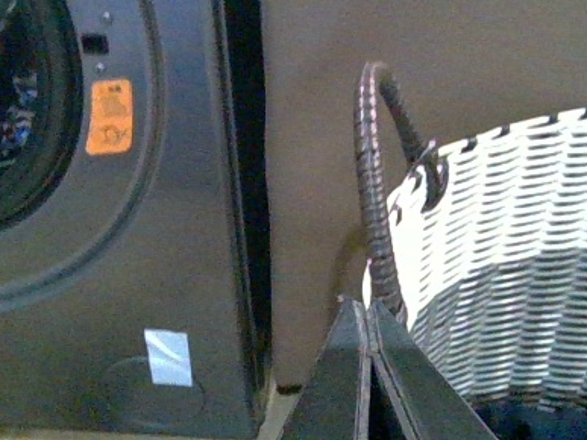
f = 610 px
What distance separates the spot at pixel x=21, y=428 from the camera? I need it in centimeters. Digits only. 71.8
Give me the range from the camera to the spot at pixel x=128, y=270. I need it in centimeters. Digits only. 54.3
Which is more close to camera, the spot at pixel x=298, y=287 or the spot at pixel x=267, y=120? spot at pixel x=267, y=120
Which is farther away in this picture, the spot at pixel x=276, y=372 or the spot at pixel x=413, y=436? spot at pixel x=276, y=372
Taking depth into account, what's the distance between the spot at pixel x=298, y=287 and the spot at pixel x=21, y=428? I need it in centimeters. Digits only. 39.7
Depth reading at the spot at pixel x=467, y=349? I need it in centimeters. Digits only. 50.7
